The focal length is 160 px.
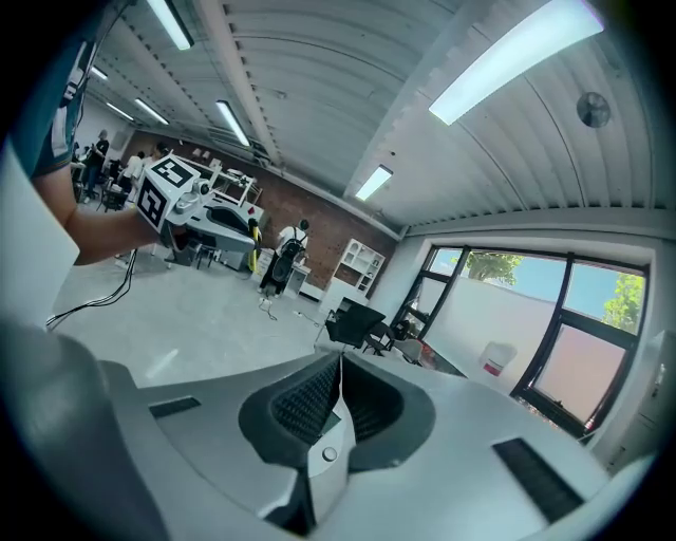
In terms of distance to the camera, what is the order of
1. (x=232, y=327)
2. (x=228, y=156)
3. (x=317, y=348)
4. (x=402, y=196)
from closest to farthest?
(x=232, y=327)
(x=317, y=348)
(x=402, y=196)
(x=228, y=156)

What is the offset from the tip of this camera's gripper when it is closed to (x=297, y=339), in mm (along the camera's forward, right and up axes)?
(3152, -901, -1386)

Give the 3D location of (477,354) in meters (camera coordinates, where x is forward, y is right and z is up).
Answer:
(2.279, 2.667, -1.555)

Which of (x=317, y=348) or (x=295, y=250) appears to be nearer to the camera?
(x=317, y=348)

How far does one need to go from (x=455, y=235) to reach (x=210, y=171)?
27.525ft

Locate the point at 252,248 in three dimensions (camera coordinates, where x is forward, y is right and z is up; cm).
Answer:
(28.9, -16.9, 4.9)

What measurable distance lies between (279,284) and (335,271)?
221.3cm

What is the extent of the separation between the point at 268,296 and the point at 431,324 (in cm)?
467.6

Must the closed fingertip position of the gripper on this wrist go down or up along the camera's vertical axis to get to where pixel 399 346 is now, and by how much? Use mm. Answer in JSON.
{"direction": "down", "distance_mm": 1612}

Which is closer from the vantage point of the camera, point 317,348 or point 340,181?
point 317,348

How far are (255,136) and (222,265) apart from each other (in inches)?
173.53

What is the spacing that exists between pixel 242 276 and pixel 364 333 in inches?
171.04

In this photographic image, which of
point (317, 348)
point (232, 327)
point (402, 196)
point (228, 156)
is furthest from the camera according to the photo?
point (228, 156)

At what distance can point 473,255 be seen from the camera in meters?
3.333

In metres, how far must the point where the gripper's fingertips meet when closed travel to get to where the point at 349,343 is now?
3.033

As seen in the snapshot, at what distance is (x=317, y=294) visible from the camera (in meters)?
6.249

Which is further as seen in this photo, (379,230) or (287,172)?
(379,230)

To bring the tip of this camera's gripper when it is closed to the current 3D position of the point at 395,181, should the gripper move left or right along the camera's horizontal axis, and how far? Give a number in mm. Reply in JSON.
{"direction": "right", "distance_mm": 1410}

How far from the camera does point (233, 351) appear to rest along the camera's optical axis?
6.742ft

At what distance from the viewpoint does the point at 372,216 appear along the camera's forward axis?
583.2 centimetres

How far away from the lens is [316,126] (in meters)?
2.717

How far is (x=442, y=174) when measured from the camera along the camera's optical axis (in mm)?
2458

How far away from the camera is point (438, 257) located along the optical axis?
4.621 metres

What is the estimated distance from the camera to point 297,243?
4.428 m

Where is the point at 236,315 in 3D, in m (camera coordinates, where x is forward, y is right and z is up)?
(2.903, -2.129, -0.864)

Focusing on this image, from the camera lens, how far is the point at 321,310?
5611mm

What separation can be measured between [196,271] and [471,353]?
6.755 m
